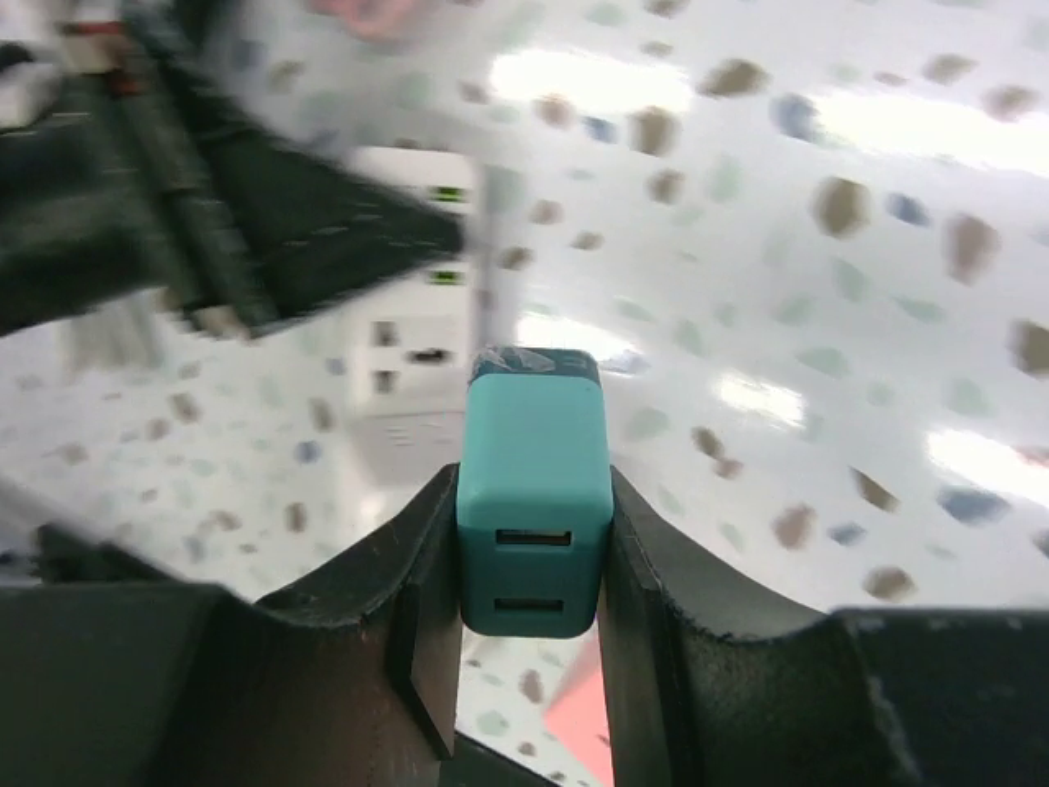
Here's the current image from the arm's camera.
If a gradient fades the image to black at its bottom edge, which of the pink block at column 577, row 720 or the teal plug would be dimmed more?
the pink block
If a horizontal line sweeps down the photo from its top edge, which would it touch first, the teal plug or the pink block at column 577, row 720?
the teal plug
